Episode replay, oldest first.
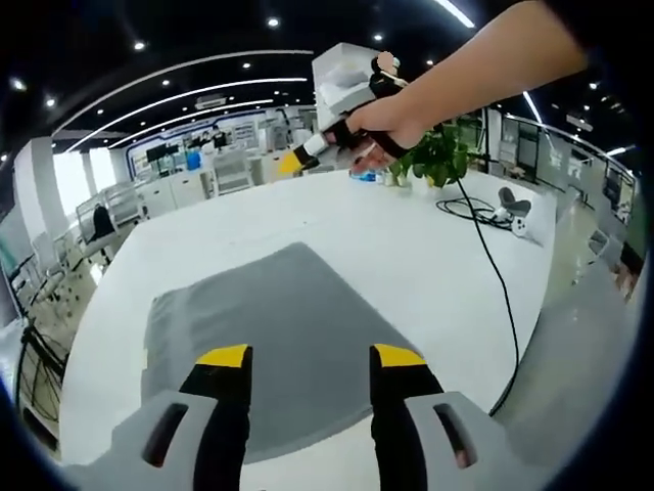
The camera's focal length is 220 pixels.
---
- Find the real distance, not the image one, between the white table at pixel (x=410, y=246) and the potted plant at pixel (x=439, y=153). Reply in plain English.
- I'd say 434 mm.
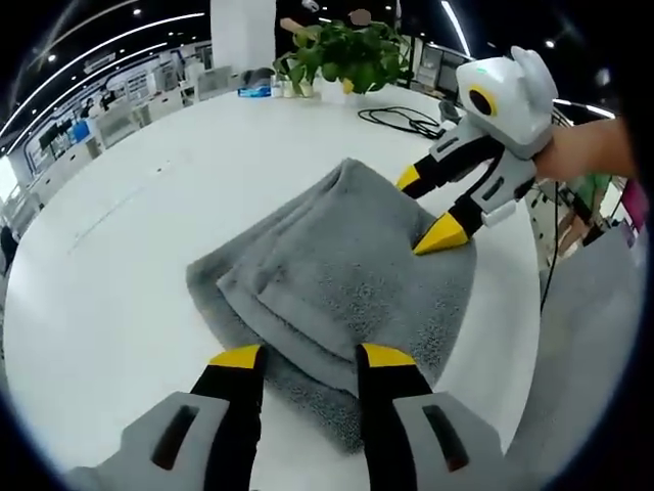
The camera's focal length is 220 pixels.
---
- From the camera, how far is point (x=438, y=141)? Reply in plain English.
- 178 mm.
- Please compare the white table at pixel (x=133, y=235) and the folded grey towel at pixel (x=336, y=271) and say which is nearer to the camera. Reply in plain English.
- The folded grey towel is nearer the lens.
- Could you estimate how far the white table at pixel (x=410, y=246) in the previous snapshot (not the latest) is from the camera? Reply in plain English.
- I'd estimate 469 mm.
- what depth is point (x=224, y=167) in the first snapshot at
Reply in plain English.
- Its depth is about 2335 mm.
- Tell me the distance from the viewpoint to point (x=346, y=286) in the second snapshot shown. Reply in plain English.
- That's 141 mm.
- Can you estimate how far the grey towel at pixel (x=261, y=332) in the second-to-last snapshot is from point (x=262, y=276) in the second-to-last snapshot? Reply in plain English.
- Around 138 mm, point to point.
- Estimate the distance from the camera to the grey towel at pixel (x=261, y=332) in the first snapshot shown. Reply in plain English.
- The camera is 292 mm from the grey towel at pixel (x=261, y=332) in the first snapshot shown.
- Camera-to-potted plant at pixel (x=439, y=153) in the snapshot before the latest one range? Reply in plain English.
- The potted plant at pixel (x=439, y=153) in the snapshot before the latest one sits about 636 mm away.
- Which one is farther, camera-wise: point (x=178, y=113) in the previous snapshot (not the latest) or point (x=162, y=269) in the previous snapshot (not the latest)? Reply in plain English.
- Point (x=178, y=113) in the previous snapshot (not the latest) lies farther out.
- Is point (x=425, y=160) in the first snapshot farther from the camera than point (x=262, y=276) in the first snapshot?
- yes
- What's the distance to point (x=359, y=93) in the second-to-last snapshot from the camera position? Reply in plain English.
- I'd estimate 236 mm.
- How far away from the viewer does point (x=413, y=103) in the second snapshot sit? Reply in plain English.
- Looks like 735 mm.
